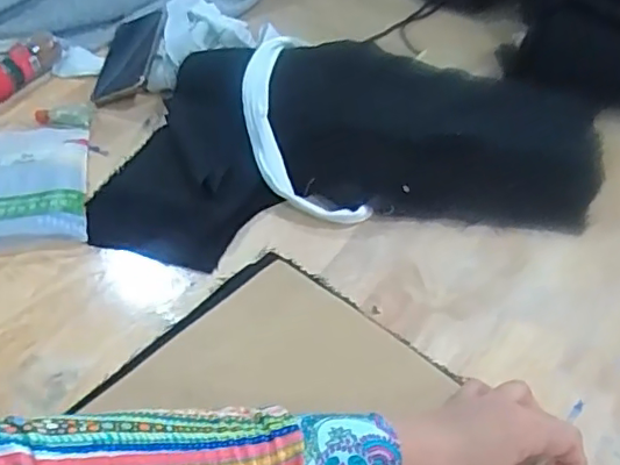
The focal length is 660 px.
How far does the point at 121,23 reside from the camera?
847mm

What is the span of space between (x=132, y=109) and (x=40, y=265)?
23.1cm

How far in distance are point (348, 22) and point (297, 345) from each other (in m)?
0.55

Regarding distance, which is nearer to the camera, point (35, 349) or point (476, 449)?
point (476, 449)

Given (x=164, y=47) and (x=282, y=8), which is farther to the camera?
(x=282, y=8)

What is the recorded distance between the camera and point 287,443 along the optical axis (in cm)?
33.7

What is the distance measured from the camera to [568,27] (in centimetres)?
69.8

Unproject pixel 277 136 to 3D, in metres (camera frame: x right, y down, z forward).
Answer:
(-0.031, -0.091, 0.629)

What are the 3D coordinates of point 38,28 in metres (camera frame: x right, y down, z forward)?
(-0.335, -0.252, 0.825)

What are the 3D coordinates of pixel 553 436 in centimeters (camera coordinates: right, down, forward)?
(14.6, 12.2, 39.1)

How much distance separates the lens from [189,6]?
0.79 metres

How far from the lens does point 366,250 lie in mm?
583

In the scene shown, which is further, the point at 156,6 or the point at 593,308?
the point at 156,6

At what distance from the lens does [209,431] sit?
328 mm

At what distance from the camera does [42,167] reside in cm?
64.2

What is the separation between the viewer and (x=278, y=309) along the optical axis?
1.699 feet

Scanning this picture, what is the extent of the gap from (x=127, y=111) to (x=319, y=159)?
0.25 m

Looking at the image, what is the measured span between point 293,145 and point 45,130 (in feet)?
0.91

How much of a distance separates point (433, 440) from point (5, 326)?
0.35 meters

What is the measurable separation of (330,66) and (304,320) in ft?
0.90

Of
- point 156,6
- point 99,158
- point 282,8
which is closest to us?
point 99,158

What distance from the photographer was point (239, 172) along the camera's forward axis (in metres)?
0.59

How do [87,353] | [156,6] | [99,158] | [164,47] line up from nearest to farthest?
[87,353]
[99,158]
[164,47]
[156,6]
